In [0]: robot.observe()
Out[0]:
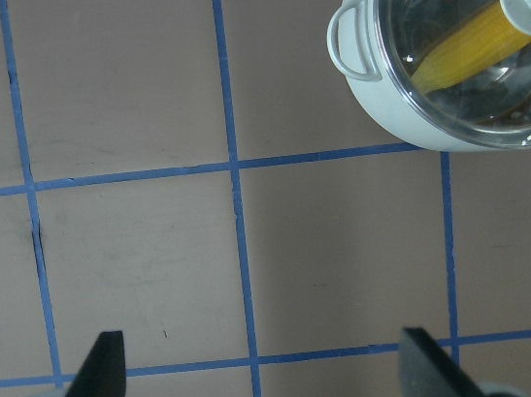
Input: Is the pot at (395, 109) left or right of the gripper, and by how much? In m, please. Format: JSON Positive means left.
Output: {"left_m": -0.14}
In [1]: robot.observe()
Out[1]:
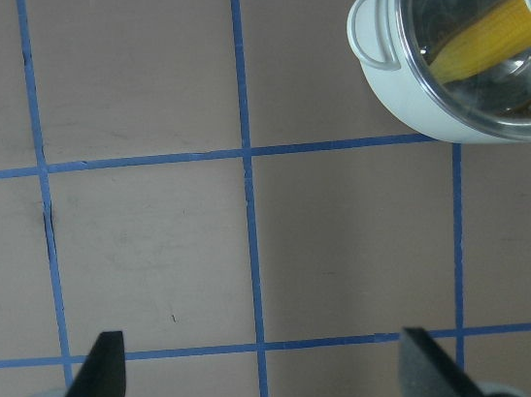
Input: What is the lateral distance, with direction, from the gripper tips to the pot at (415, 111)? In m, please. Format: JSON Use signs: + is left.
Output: {"left_m": -0.17}
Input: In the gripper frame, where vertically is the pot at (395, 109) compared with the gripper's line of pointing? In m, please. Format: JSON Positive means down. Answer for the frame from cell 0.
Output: {"down_m": -0.09}
